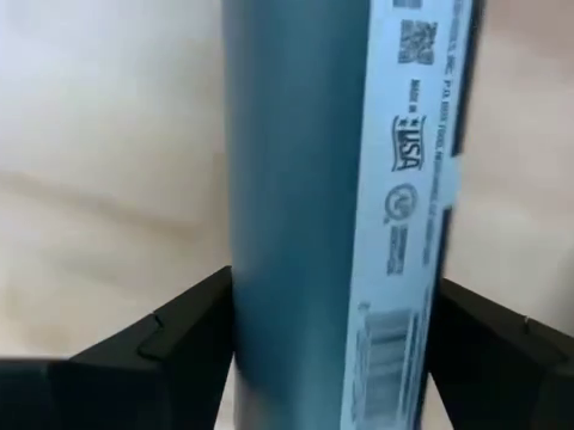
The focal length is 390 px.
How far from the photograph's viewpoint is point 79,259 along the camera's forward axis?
0.106m

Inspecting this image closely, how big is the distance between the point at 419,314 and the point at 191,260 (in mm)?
64

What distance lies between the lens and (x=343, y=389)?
6.9 centimetres

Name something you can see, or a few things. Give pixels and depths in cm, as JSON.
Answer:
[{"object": "dark blue bottle", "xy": [333, 179], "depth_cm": 5.8}]

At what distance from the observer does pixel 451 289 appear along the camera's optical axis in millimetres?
87

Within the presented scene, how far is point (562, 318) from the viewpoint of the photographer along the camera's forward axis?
4.83 inches

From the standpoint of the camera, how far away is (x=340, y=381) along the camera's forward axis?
0.068m

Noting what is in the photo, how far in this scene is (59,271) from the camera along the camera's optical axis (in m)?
0.107

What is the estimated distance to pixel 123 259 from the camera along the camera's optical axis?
0.107 m

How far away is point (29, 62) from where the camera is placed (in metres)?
0.089

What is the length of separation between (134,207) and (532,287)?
11.9 cm

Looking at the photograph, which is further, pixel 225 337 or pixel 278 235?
pixel 225 337

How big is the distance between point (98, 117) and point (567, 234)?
133 millimetres

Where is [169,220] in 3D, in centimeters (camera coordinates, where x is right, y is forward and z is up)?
(-3.1, 10.4, -0.1)

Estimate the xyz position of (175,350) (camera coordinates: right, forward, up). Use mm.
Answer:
(-18, 62, -22)

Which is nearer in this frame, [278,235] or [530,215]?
[278,235]

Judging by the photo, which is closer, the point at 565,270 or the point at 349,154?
the point at 349,154
